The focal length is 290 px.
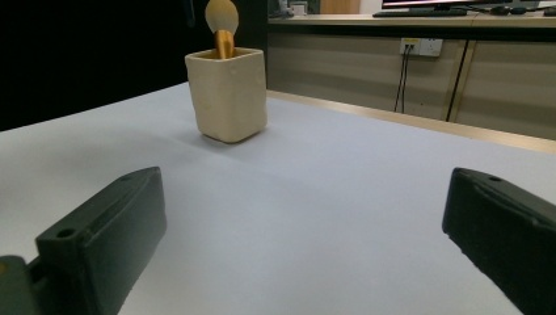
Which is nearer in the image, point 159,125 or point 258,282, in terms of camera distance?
point 258,282

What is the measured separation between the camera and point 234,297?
0.596ft

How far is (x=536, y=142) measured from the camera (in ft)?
1.271

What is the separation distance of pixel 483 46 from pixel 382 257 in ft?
4.432

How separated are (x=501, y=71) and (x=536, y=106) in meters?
0.196

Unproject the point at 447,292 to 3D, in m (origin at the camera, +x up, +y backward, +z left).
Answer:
(-0.085, -0.177, -0.107)

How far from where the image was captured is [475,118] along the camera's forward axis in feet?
4.231

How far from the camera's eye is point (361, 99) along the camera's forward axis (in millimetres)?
1532

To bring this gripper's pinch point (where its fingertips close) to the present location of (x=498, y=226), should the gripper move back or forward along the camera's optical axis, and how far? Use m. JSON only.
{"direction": "back", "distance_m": 0.043}

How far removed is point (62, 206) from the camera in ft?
0.895

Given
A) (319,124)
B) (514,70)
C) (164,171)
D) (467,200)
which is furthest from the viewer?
(514,70)

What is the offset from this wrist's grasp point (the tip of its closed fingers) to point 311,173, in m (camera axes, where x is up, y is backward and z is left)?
(-0.011, -0.194, -0.028)

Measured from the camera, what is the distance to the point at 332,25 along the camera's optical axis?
3.990 feet

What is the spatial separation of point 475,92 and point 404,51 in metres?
0.356

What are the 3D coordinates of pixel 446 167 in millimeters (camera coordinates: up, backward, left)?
(-11, -304, -181)

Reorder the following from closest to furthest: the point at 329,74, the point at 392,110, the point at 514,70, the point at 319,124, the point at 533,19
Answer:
the point at 319,124
the point at 533,19
the point at 514,70
the point at 392,110
the point at 329,74

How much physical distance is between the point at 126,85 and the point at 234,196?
2.593 feet

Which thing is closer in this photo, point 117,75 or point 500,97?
point 117,75

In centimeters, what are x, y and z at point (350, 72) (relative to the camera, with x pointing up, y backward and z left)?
(44.6, -150.8, -38.9)

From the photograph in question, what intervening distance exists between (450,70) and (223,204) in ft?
4.468

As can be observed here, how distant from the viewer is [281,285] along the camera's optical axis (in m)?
0.188

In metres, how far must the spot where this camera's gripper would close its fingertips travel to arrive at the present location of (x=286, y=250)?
0.120

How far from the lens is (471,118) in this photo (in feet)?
4.271

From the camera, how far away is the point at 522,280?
6.4 cm

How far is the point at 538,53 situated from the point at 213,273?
1445mm

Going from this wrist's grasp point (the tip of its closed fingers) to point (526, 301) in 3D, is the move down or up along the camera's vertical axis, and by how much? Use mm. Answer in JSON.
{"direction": "down", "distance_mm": 26}

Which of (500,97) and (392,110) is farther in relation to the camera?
(392,110)
